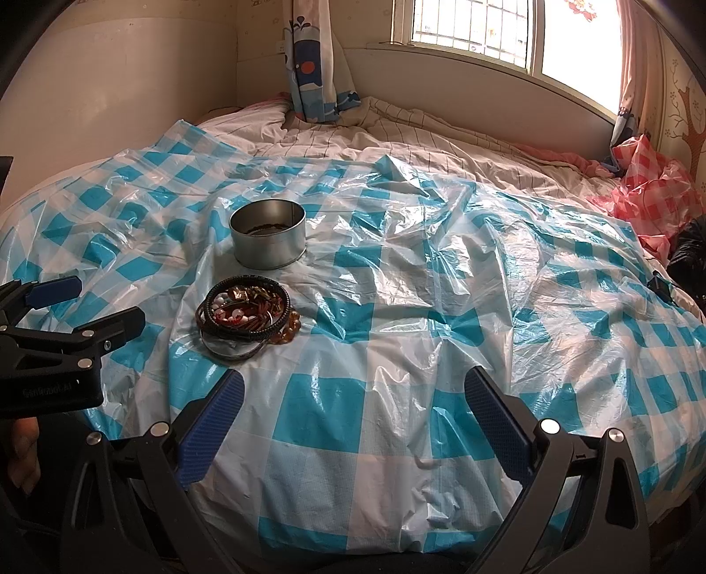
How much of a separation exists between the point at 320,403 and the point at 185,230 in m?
0.354

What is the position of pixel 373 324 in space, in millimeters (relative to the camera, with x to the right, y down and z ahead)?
(18, 27, 265)

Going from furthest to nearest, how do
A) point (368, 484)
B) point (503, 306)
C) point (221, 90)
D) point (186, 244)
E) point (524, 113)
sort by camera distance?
point (221, 90), point (524, 113), point (186, 244), point (503, 306), point (368, 484)

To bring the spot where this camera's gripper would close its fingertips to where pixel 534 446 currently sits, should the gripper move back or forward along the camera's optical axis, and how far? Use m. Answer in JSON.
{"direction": "back", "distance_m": 0.071}

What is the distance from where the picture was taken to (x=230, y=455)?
14.3 cm

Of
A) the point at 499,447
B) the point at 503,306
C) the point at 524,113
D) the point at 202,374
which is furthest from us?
the point at 524,113

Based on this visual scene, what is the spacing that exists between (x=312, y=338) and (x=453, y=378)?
0.414 feet

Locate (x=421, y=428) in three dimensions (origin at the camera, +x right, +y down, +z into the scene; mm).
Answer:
(44, 87, 162)

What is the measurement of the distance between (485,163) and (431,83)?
0.520 meters

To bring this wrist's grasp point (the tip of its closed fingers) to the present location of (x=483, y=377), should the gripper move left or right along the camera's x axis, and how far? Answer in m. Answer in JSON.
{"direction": "right", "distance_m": 0.049}

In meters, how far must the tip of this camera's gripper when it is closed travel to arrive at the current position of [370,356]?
0.089

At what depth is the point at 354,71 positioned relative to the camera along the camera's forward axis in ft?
2.851

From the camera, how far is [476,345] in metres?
0.229

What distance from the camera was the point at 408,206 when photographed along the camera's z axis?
17.93 inches

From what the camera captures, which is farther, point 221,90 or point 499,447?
point 221,90

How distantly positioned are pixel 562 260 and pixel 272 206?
18.16 inches

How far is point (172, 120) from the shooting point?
2.300 feet

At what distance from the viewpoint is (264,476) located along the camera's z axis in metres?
0.136

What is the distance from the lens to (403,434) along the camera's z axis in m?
0.158

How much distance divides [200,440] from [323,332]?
7.37 inches

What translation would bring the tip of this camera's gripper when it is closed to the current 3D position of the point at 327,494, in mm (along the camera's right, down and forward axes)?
(-18, 83, 2)

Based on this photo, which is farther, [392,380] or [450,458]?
[392,380]

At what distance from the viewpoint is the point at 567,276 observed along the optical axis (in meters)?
0.305

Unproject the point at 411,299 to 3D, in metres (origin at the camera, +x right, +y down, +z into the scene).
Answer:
(0.060, 0.003, 0.285)

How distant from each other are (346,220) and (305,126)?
0.701m

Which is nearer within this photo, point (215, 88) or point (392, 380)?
point (392, 380)

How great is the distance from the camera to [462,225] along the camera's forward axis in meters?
0.403
